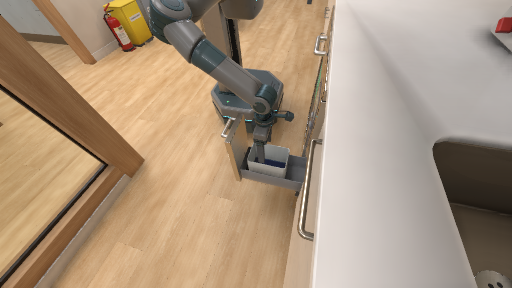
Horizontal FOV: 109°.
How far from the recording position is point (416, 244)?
0.185m

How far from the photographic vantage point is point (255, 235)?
103.2 cm

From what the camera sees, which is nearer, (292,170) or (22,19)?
(292,170)

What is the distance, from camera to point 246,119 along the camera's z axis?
4.395ft

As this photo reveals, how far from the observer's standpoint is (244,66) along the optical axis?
2128mm

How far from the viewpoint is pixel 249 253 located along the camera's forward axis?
0.980 metres

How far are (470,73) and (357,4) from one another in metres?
0.421

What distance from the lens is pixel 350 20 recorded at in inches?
20.85

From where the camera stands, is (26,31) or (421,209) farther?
(26,31)

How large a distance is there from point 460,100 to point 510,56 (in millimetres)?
221

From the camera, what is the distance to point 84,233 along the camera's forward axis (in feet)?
3.448

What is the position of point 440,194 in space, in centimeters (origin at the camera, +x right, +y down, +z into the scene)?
(21.6, 5.9, 21.4)

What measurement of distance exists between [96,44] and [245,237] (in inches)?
118.24

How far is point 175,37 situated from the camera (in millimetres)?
475

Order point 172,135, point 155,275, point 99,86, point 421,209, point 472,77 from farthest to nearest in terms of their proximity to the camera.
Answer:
point 99,86 > point 172,135 > point 155,275 > point 472,77 > point 421,209

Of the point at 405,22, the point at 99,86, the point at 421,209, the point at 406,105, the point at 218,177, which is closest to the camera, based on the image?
the point at 421,209

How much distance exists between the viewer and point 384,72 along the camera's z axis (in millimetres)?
367

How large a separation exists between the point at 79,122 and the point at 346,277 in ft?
4.148

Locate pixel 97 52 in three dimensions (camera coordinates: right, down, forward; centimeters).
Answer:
(-206.0, -118.9, 237.8)

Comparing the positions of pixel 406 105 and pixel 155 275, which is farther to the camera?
pixel 155 275

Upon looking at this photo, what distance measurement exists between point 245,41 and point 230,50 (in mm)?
1561

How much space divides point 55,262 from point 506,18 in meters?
1.859

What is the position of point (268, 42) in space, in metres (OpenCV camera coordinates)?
(0.168, -1.367, 2.464)
